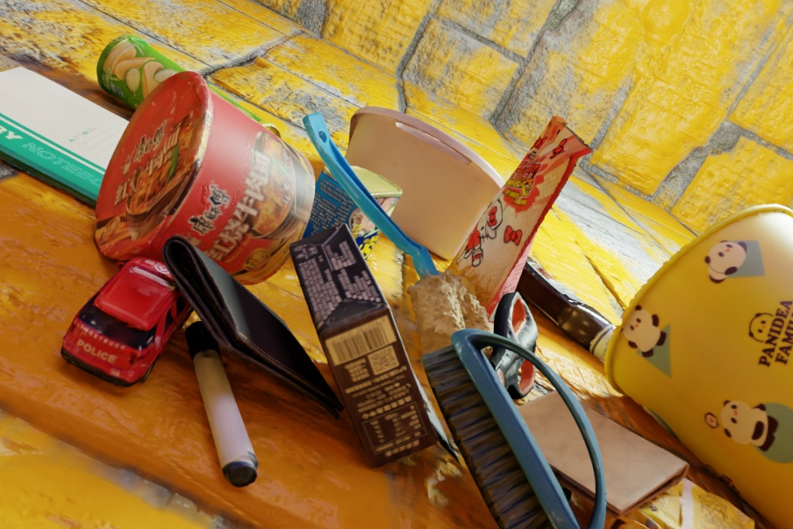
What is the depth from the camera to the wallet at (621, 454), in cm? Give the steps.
Opposite edges: (518, 406), (665, 488)
Actual size parallel to the image plane: about 11.0 cm
Apparent size = sqrt((665 - 518)^2 + (488 - 406)^2) = 168 px
Focal length: about 800 px
Distance = focal length * actual size / apparent size = 800 * 11.0 / 168 = 52.4 cm
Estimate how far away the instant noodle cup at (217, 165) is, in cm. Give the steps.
Opposite edges: (117, 144), (302, 236)
Actual size parallel to the image plane: about 14.7 cm
Apparent size = sqrt((302 - 117)^2 + (236 - 144)^2) = 207 px
Distance = focal length * actual size / apparent size = 800 * 14.7 / 207 = 56.8 cm
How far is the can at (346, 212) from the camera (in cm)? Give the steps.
Opposite edges: (316, 180), (395, 208)
Actual size parallel to the image plane: about 7.6 cm
Apparent size = sqrt((395 - 316)^2 + (208 - 180)^2) = 84 px
Distance = focal length * actual size / apparent size = 800 * 7.6 / 84 = 72.4 cm
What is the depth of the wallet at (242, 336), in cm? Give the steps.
Opposite edges: (162, 251), (342, 409)
Actual size parallel to the image plane: about 14.4 cm
Apparent size = sqrt((342 - 162)^2 + (409 - 251)^2) = 240 px
Distance = focal length * actual size / apparent size = 800 * 14.4 / 240 = 48.0 cm
